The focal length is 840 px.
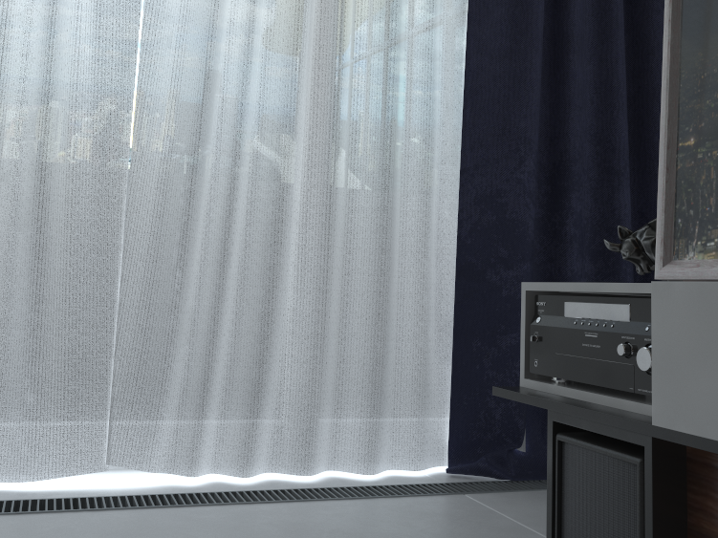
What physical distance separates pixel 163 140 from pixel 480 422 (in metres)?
1.14

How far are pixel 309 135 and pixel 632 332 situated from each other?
1.20 m

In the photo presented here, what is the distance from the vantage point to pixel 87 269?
204 centimetres

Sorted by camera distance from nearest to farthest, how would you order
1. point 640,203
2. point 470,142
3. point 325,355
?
point 325,355 < point 470,142 < point 640,203

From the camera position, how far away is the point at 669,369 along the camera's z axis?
1104 millimetres

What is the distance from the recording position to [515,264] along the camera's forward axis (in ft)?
7.79

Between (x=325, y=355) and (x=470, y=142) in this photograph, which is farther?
(x=470, y=142)

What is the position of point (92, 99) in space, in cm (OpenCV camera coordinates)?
(-65, -41, 203)

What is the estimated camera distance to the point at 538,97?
2.41 metres

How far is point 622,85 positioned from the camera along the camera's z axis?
2485mm

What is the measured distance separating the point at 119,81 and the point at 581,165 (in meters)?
1.33

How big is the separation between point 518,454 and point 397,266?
2.05ft

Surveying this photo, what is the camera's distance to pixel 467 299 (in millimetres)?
2367

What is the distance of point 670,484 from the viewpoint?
114 centimetres

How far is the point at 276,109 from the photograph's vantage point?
2.19 meters

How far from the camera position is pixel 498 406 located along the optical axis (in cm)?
238

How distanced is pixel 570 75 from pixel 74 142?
55.7 inches

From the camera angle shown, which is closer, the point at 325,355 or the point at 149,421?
the point at 149,421

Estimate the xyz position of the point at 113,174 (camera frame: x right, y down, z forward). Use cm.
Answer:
(-60, -23, 205)

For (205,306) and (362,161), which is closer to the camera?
(205,306)

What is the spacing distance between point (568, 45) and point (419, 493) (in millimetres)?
1343

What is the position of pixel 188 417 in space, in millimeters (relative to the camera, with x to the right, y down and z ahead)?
(-413, 356, 2115)

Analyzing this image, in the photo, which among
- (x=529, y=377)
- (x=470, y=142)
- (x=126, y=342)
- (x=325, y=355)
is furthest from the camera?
(x=470, y=142)
